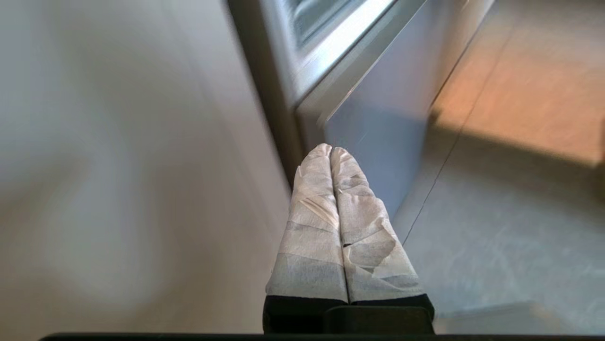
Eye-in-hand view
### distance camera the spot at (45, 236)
I'd estimate 24.7 centimeters.

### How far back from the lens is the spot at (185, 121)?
Depth: 31.9 centimeters.

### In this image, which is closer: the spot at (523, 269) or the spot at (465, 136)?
Closer: the spot at (523, 269)

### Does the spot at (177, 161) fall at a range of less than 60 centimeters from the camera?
Yes

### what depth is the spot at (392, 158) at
Looks like 80.2 centimeters.

